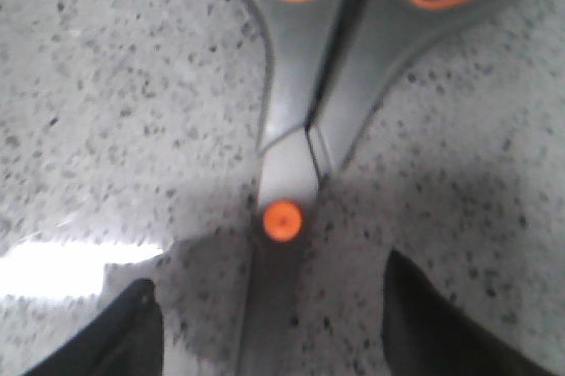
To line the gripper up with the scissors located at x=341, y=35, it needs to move 0.6 inches to the right.
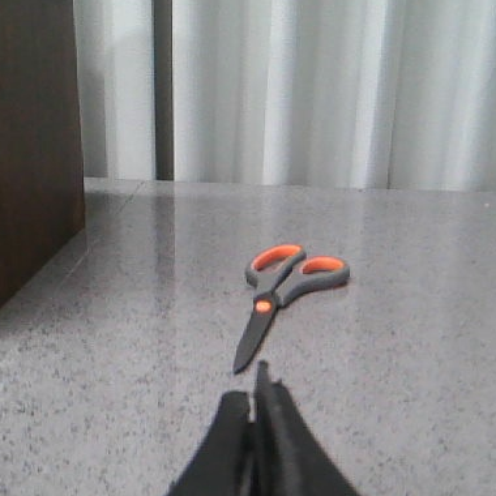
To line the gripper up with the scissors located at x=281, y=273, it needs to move 0.8 inches to the right.
